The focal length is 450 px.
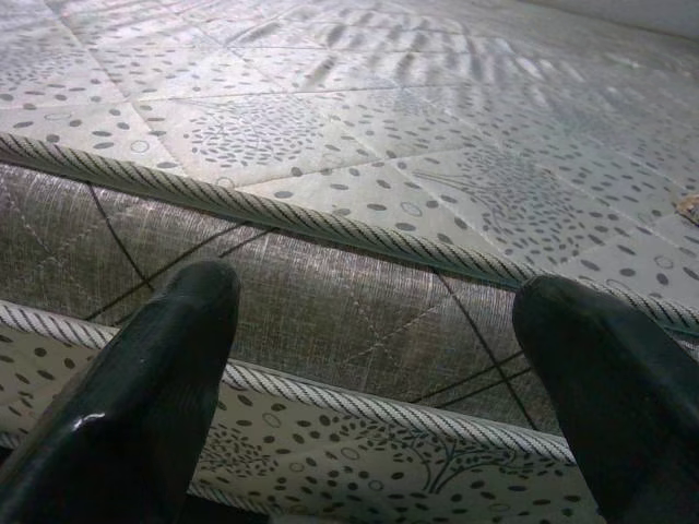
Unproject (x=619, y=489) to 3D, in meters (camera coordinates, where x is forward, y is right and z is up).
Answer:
(0.067, 0.041, -0.035)

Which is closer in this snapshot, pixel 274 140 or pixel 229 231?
pixel 229 231

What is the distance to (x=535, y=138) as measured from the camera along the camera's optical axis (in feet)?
1.073

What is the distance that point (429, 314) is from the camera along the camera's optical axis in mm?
183

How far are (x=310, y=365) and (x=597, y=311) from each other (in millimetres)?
136

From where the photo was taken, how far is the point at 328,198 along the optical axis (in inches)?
8.06

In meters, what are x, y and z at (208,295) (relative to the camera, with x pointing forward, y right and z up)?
(0.084, -0.027, -0.007)

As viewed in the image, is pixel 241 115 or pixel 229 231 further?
pixel 241 115

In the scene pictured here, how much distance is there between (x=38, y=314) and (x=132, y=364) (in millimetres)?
171

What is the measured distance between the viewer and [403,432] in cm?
19.9

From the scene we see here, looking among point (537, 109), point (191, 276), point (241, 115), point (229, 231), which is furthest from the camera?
point (537, 109)

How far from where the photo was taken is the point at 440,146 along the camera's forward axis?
27.8 centimetres

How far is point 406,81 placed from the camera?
0.378 m

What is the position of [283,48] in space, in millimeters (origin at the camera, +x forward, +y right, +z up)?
(388, -61, 186)

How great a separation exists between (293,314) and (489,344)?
82mm

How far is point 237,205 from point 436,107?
0.689 ft

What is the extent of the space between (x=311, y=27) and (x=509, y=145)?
28.7 cm

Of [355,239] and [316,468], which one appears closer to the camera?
[355,239]

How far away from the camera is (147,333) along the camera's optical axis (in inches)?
2.69

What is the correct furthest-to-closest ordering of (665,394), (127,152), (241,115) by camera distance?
(241,115) > (127,152) > (665,394)

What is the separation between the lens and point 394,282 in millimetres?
183

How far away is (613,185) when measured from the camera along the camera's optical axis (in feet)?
0.933

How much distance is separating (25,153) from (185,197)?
0.227 ft
